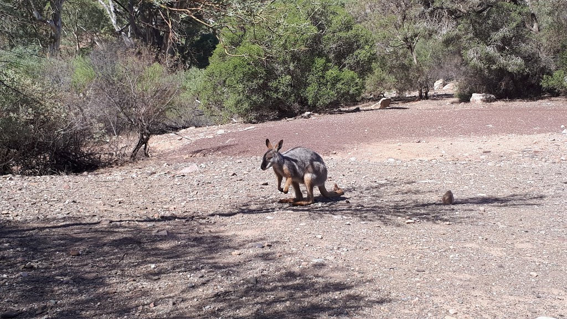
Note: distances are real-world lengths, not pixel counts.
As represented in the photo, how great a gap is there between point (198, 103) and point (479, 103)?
14684 mm

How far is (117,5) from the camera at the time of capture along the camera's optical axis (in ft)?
104

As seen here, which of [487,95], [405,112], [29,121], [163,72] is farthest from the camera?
[487,95]

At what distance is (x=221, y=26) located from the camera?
712cm

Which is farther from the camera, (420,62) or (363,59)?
(420,62)

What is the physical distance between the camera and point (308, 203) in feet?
26.2

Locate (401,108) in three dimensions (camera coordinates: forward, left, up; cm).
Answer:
(2494, -592, 258)

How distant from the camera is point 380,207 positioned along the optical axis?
7793 millimetres

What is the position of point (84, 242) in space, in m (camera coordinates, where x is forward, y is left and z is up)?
(5.86, 2.35, -0.98)

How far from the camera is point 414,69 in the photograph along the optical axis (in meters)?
29.5

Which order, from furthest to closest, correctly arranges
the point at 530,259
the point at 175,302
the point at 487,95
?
the point at 487,95 > the point at 530,259 > the point at 175,302

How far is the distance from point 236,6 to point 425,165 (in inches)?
258

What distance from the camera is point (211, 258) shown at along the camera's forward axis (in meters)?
5.54

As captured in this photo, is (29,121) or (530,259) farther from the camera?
(29,121)

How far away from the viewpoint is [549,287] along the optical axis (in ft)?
15.4

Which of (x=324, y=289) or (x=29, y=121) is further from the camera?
(x=29, y=121)

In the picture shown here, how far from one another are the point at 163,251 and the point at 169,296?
1232mm

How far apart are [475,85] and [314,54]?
32.3ft

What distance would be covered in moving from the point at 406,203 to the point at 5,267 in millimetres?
5703

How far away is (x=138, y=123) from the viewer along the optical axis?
14.7 m

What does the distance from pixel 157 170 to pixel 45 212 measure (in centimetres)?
476

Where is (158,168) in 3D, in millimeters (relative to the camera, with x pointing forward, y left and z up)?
(12898, 3264, -238)

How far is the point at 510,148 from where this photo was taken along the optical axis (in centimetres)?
1293
